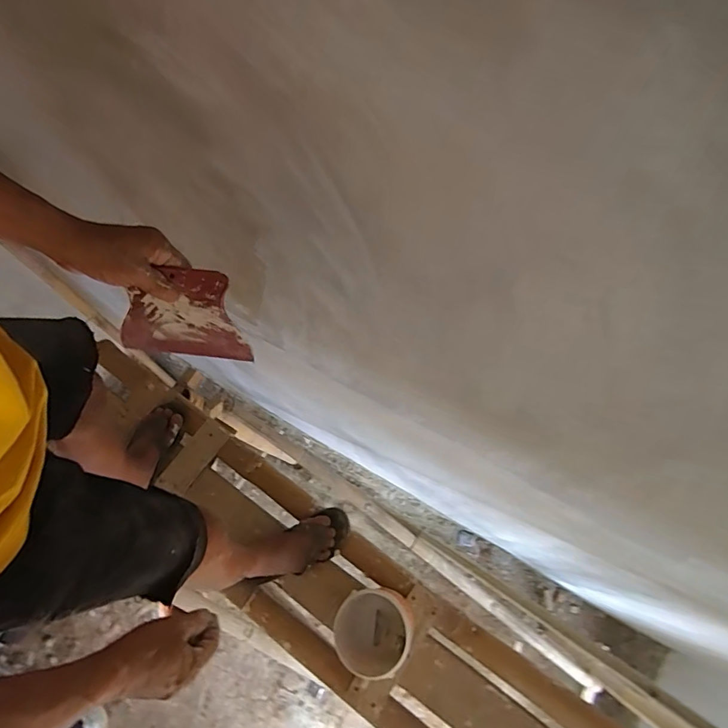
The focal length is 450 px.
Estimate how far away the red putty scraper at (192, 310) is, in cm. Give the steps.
Endpoints: (120, 337), (251, 348)
Real span ≈ 16.2 cm
Span in pixels = sqrt((251 - 120)^2 + (348 - 337)^2) = 131 px
Distance = focal length * real span / span in pixels = 450 * 16.2 / 131 = 55.6 cm
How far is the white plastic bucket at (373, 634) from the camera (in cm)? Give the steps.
Endpoints: (372, 588), (372, 681)
Real span ≈ 20.0 cm
Span in pixels = 681 - 588 = 93 px
Distance = focal length * real span / span in pixels = 450 * 20.0 / 93 = 96.8 cm
